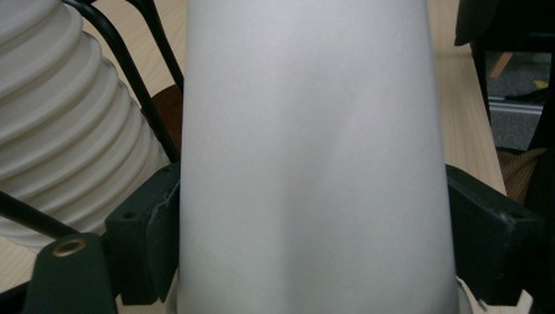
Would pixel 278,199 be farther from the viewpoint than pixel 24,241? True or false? False.
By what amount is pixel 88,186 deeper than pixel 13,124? About 2.9 cm.
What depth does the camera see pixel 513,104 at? About 96.4 cm.
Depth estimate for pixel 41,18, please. About 9.2 cm.
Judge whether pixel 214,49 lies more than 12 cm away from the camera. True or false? False.
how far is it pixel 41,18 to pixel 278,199 About 10.1 cm.
